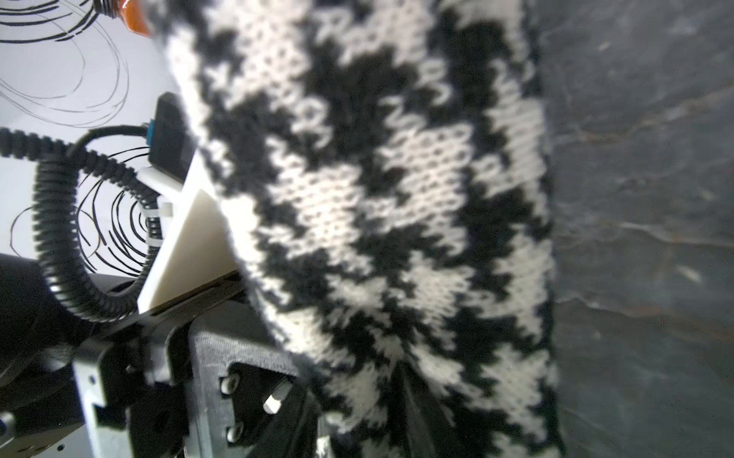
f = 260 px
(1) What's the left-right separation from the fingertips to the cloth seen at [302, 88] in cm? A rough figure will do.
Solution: left by 1
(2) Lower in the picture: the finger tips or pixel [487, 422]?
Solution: pixel [487, 422]
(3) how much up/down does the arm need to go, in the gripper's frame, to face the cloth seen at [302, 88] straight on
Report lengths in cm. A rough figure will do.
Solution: up by 9
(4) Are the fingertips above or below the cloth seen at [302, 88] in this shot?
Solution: below
